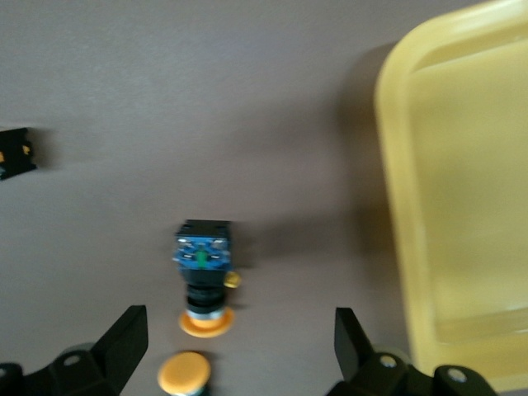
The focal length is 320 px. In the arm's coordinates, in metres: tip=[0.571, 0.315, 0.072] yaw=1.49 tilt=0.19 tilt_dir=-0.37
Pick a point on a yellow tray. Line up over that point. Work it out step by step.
Yellow tray: pixel (451, 91)
Going straight down, the gripper lands at: (255, 249)
Gap right in the image: about 0.124 m
Gap up in the image: about 0.110 m
Image right, in the arm's axes = (cos(yaw), sin(yaw)) = (cos(1.49), sin(1.49)) = (0.081, 0.997)
Image up, in the arm's axes = (-sin(yaw), cos(yaw)) = (-0.997, 0.081)
Move = gap right * image right + gap up * image up = 0.124 * (0.081, 0.997) + 0.110 * (-0.997, 0.081) = (-0.100, 0.133) m
Goal = tip + move = (0.571, 0.315) + (-0.100, 0.133) = (0.471, 0.448) m
Distance to move = sqrt((-0.100)^2 + 0.133^2) = 0.166 m
Lined up to begin with (within 0.02 m)? 0.166 >= 0.02, so no
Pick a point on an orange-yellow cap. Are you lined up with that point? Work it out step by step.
Orange-yellow cap: pixel (184, 374)
Going straight down, the gripper lands at: (255, 249)
Gap right in the image: about -0.056 m
Gap up in the image: about -0.100 m
Image right, in the arm's axes = (cos(yaw), sin(yaw)) = (cos(1.49), sin(1.49)) = (0.081, 0.997)
Image up, in the arm's axes = (-sin(yaw), cos(yaw)) = (-0.997, 0.081)
Move = gap right * image right + gap up * image up = -0.056 * (0.081, 0.997) + (-0.100) * (-0.997, 0.081) = (0.095, -0.064) m
Goal = tip + move = (0.571, 0.315) + (0.095, -0.064) = (0.666, 0.251) m
Distance to move = sqrt(0.095^2 + (-0.064)^2) = 0.115 m
Lined up (within 0.02 m)? 0.115 >= 0.02, so no
